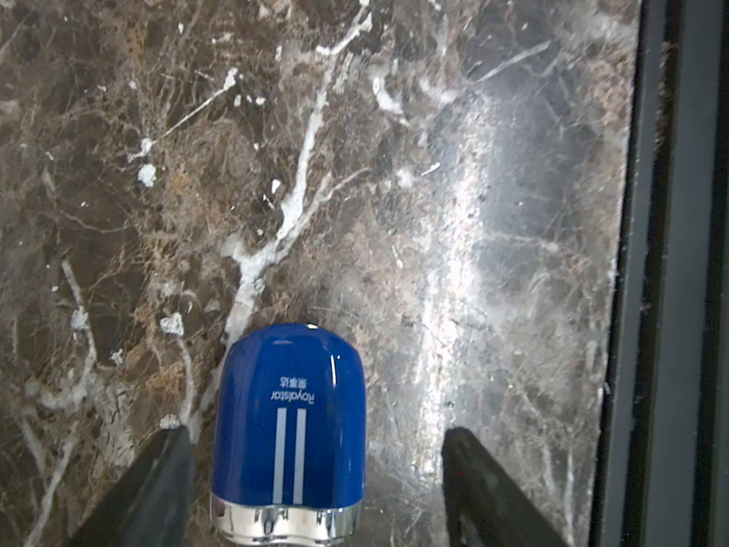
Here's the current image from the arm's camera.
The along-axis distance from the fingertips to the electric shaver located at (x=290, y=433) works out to 1.2 inches.
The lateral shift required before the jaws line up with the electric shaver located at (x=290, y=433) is 0.3 inches to the left.
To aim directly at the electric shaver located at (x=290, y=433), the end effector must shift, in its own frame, down.
